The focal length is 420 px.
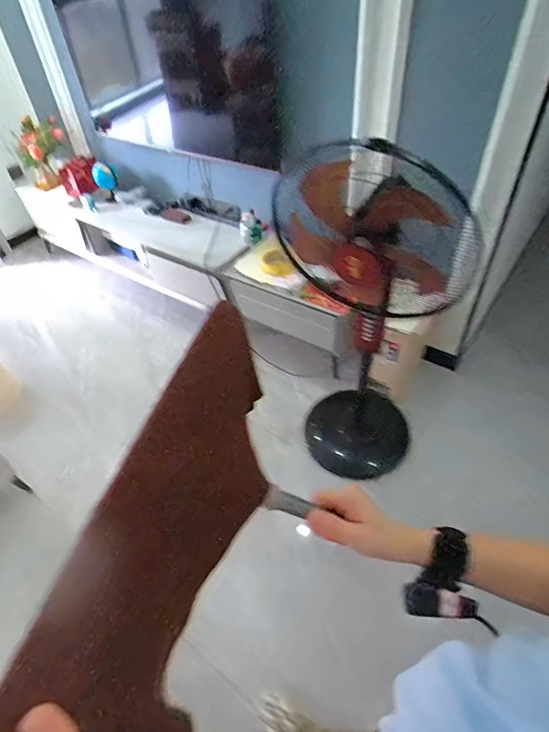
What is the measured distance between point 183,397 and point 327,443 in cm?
142.6

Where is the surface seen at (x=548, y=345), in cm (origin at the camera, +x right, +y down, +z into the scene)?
(66.9, -5.0, 103.1)

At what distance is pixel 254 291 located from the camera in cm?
177.9

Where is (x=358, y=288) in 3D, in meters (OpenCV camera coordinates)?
(0.221, -0.202, 1.105)

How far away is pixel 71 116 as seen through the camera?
225.6cm

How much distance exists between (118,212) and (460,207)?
1.890m

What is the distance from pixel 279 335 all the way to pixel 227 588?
1060mm

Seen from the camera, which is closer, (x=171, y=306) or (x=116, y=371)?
(x=116, y=371)

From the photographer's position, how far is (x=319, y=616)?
1162mm

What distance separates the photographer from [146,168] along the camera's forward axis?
7.309ft

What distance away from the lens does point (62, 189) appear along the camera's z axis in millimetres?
2211

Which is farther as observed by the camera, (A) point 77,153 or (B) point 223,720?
(A) point 77,153

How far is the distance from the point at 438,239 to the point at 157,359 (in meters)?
1.488

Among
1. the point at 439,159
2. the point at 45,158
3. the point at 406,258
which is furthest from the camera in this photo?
the point at 45,158

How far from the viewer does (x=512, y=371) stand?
1.193 m

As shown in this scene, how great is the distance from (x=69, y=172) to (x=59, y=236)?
1.425ft

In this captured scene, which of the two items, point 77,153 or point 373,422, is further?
point 77,153

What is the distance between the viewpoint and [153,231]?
7.094ft

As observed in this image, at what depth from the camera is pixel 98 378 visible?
6.603 feet

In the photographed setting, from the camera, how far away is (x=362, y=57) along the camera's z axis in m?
1.308

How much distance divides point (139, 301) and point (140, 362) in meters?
0.542

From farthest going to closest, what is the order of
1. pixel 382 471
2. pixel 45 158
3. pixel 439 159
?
pixel 45 158
pixel 382 471
pixel 439 159

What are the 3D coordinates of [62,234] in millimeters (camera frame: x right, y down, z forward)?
(-1222, -755, 2429)
